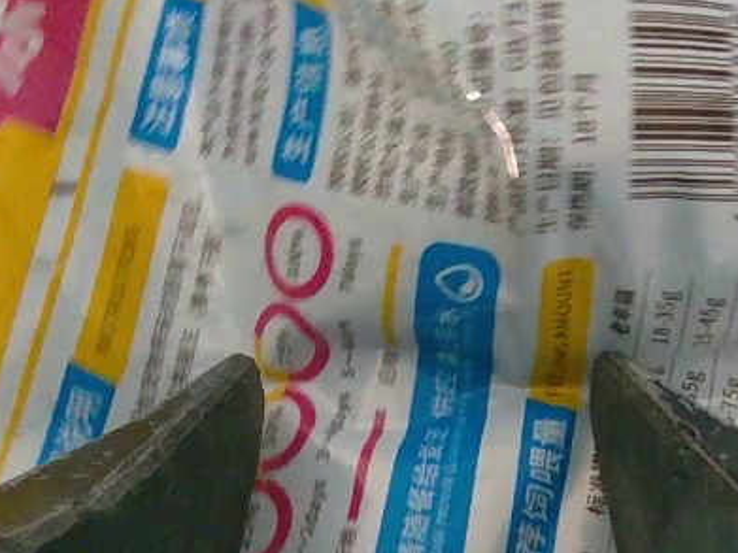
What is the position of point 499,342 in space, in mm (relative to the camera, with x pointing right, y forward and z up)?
(23, 140, -11)

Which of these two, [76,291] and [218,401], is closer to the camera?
[218,401]

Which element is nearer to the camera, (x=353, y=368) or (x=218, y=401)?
(x=218, y=401)

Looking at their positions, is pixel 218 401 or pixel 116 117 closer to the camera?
pixel 218 401

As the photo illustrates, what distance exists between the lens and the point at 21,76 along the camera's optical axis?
0.148m

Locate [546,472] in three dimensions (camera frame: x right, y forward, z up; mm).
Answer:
(31, 138, -34)

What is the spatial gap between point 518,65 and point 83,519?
94 mm

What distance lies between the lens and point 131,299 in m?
0.148

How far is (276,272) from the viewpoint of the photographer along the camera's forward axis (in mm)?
145

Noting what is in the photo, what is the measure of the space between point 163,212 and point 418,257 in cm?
4.7

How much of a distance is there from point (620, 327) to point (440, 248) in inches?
1.30

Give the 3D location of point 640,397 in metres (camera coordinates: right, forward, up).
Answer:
(0.039, 0.115, -0.017)

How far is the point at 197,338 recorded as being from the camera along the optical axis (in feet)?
0.485

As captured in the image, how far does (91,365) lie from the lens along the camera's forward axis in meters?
0.147

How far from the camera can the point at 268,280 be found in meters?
0.146

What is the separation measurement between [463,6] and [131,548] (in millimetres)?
96

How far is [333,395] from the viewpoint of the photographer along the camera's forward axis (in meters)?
0.147

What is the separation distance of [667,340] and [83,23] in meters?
0.118

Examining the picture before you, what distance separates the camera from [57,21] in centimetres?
15.0

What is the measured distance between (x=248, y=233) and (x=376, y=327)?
0.028 m

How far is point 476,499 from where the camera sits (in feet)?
0.457
